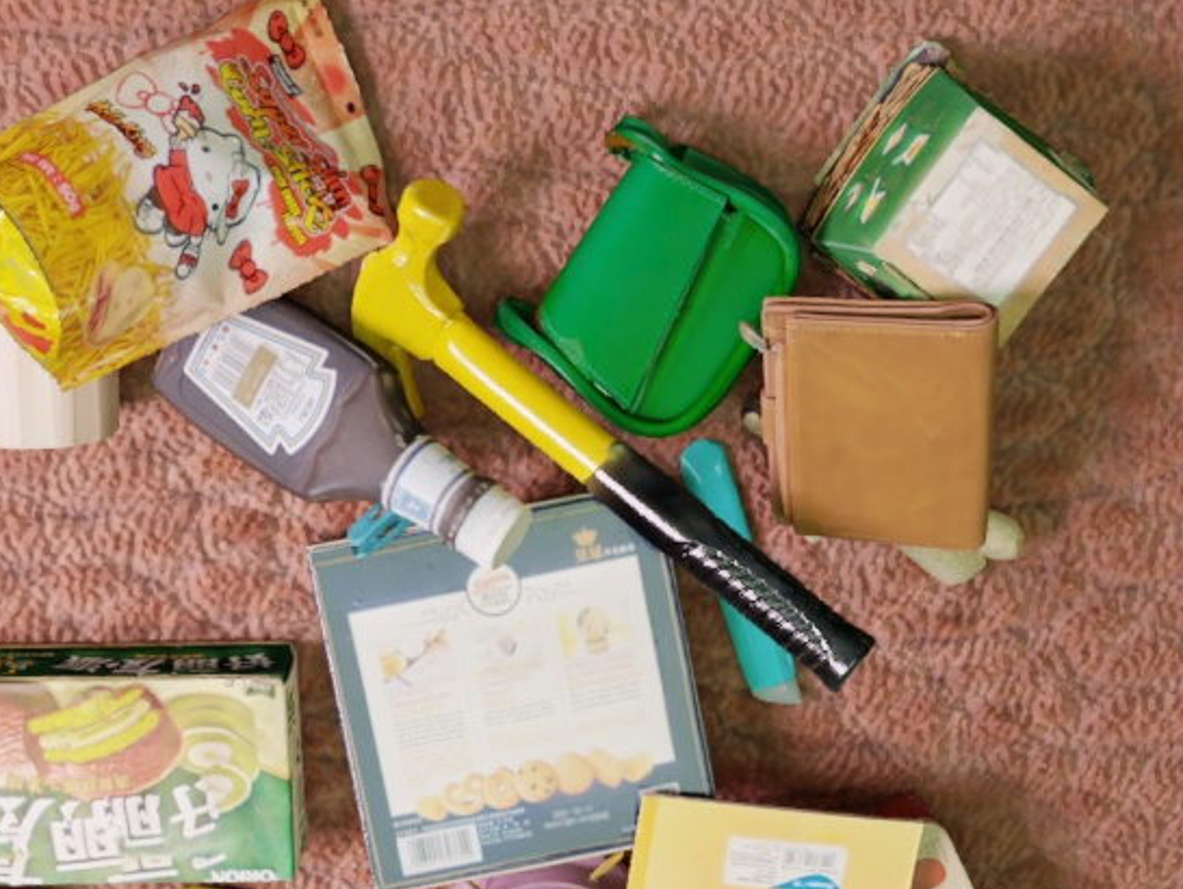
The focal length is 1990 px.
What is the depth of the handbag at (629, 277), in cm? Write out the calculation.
Edges: (739, 171), (588, 405)
Actual size ≈ 13.4 cm
Size in pixels = √((739 - 588)² + (405 - 171)²) = 278 px
Distance = focal length × actual size / size in pixels = 1990 × 13.4 / 278 = 95.9 cm
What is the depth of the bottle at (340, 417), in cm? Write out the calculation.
Edges: (185, 338), (508, 561)
Actual size ≈ 18.8 cm
Size in pixels = √((508 - 185)² + (561 - 338)²) = 393 px
Distance = focal length × actual size / size in pixels = 1990 × 18.8 / 393 = 95.2 cm
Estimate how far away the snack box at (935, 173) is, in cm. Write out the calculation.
Edges: (851, 128), (1050, 286)
Actual size ≈ 11.9 cm
Size in pixels = √((1050 - 851)² + (286 - 128)²) = 254 px
Distance = focal length × actual size / size in pixels = 1990 × 11.9 / 254 = 93.2 cm
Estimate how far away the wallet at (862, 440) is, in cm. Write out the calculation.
Edges: (877, 300), (877, 543)
Actual size ≈ 11.3 cm
Size in pixels = 543 - 300 = 243 px
Distance = focal length × actual size / size in pixels = 1990 × 11.3 / 243 = 92.5 cm
